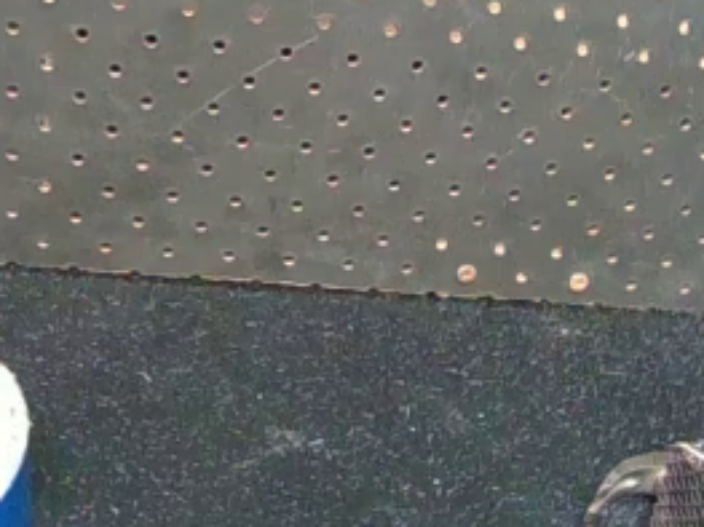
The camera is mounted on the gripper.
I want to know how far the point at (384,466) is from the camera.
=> around 0.303 metres
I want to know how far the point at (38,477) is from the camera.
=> around 0.271 metres
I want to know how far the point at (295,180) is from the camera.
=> around 0.346 metres
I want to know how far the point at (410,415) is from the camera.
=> around 0.325 metres
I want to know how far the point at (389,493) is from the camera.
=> around 0.294 metres
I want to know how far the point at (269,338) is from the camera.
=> around 0.347 metres
